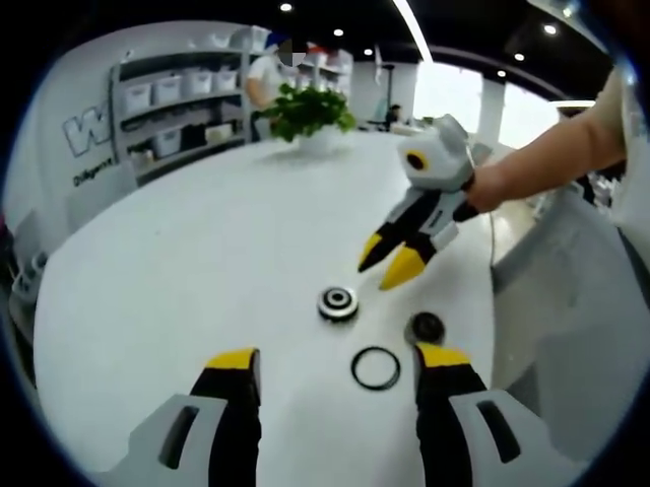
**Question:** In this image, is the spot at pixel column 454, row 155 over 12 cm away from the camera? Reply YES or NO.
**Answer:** YES

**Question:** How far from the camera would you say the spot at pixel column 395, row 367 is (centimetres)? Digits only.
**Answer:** 17.4

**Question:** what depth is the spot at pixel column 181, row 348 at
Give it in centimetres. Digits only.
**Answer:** 17.3

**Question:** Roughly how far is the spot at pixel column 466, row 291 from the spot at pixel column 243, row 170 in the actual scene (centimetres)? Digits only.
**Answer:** 71.2

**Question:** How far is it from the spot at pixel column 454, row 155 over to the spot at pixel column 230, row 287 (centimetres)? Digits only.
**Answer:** 30.0

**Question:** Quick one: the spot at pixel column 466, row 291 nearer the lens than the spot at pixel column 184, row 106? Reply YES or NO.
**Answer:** YES

